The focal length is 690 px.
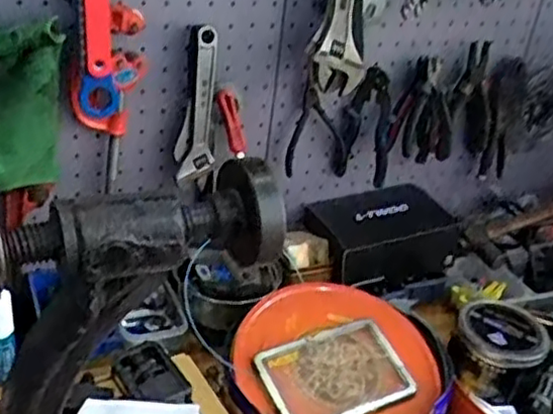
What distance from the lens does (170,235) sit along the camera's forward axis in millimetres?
337

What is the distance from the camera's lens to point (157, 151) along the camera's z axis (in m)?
0.98

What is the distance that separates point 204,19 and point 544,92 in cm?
61.1

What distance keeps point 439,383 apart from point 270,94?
18.22 inches

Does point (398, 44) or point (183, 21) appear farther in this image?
point (398, 44)

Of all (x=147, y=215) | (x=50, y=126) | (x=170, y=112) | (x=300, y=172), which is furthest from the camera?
(x=300, y=172)

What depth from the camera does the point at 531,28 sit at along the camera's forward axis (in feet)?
3.52

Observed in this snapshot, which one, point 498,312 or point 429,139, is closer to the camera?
point 498,312

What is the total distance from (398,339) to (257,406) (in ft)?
0.75

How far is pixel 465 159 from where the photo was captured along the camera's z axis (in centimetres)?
121.6

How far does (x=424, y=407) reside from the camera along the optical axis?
0.90 meters

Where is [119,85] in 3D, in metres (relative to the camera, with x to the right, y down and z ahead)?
(-0.197, -0.153, 0.866)

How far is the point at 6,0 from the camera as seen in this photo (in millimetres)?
805

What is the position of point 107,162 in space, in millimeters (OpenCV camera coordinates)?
(-232, -62, 949)

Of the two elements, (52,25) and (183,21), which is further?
(183,21)

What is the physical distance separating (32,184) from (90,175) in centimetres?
9.2

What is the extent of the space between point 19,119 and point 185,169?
248mm

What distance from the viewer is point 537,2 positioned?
1.04 m

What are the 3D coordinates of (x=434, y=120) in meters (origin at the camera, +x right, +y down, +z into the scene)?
(0.247, -0.136, 1.095)

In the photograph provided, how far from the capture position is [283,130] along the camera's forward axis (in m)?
1.04

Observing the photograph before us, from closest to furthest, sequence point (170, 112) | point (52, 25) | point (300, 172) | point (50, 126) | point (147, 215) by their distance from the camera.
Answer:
point (147, 215)
point (52, 25)
point (50, 126)
point (170, 112)
point (300, 172)

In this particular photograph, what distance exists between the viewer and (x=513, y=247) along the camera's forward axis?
1.23 m

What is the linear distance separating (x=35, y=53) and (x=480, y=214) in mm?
838
